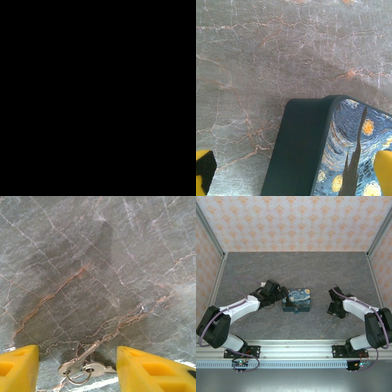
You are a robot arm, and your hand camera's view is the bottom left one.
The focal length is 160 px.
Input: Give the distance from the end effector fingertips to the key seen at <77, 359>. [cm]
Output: 0.4
